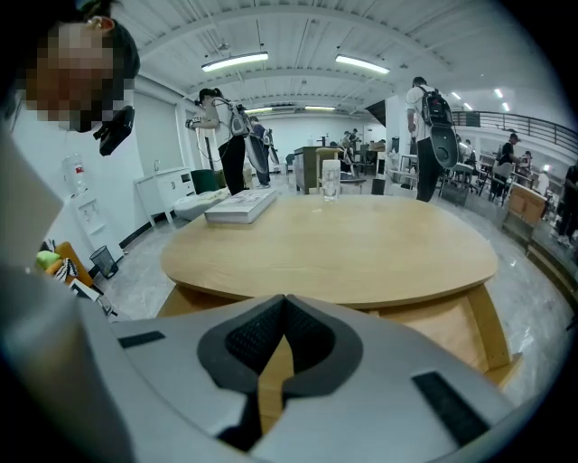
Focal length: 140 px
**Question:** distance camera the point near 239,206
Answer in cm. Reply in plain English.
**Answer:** By my estimate, the point near 239,206 is 40.6 cm from the camera.

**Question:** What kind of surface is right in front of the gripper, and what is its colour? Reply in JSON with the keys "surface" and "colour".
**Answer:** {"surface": "table", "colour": "light wood"}

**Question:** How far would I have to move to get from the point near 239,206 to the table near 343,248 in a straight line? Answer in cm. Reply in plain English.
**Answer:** The Euclidean distance from the point near 239,206 to the table near 343,248 measures 31.6 cm.

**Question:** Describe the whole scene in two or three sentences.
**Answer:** A gripper points toward a rounded wooden table that holds a flat white box-like object and a clear glass. Behind it is a large, bright indoor space with white walls, strip lights and several people standing or sitting. Some of the people and equipment in the background are near other tables and chairs.

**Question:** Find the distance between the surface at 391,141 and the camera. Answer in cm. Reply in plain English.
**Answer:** The distance between the lens and the surface at 391,141 is 323.2 cm.

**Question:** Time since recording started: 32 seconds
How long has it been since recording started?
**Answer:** It has been 32 seconds since recording started.

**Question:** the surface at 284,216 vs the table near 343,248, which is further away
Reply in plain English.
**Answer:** When the surface at 284,216 and the table near 343,248 are compared by camera distance, the farther is the surface at 284,216.

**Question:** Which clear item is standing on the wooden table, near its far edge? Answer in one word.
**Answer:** Glass

